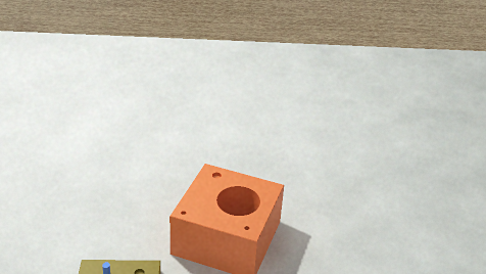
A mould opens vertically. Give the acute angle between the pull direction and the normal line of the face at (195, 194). roughly 0°
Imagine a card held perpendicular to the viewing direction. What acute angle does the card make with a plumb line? roughly 36°
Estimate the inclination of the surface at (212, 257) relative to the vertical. roughly 0°
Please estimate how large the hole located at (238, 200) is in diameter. roughly 37 millimetres
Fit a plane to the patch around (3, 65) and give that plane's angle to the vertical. roughly 90°
